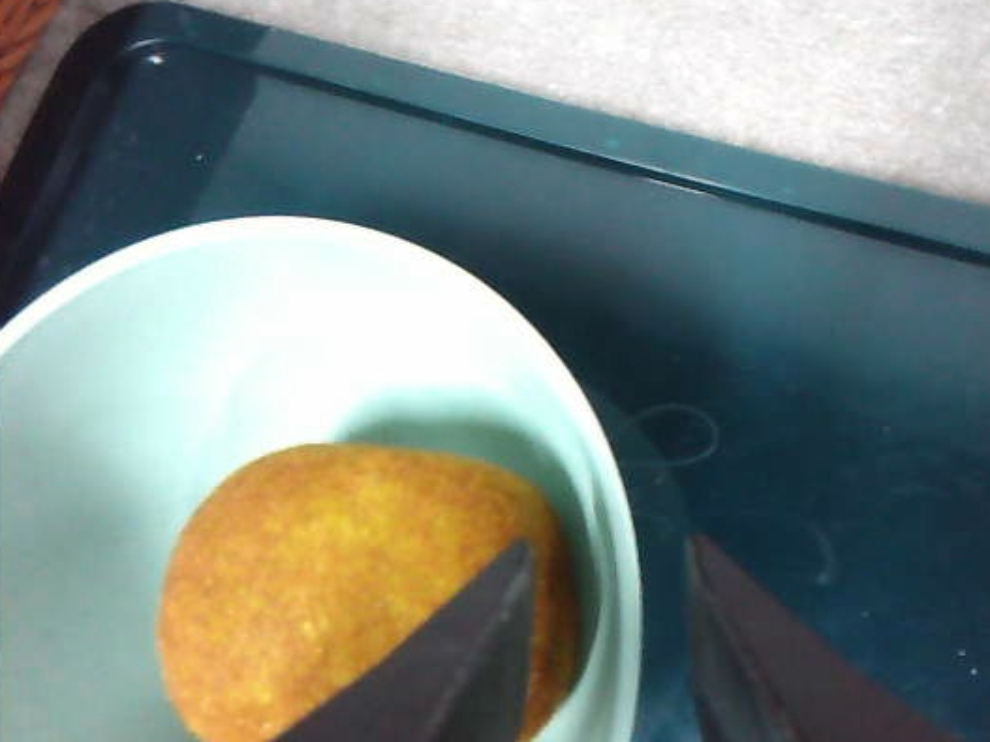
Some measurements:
Prompt: distance gripper fingertips→the yellow-brown fruit at 346,592, in cm? Just the number.
Response: 3.7

Prompt: How far is it, along the gripper's heading, from the fingertips to the bowl at 215,348, in cm? Just the number.
Response: 3.9

Prompt: With respect to the gripper, is the bowl at 215,348 located on the left or on the right?
Response: left

